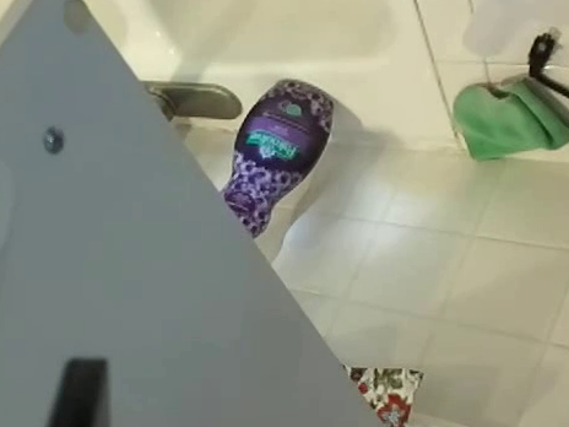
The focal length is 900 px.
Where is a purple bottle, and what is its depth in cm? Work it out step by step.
Location: (282, 138)
Opposite edges: (241, 127), (305, 176)
Span in pixels = sqrt((305 - 241)^2 + (176 - 127)^2) = 81 px
Real span: about 9.7 cm
Depth = focal length * real span / span in pixels = 900 * 9.7 / 81 = 107.8 cm
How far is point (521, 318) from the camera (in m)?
0.911
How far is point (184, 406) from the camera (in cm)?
38.5
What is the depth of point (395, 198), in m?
1.067
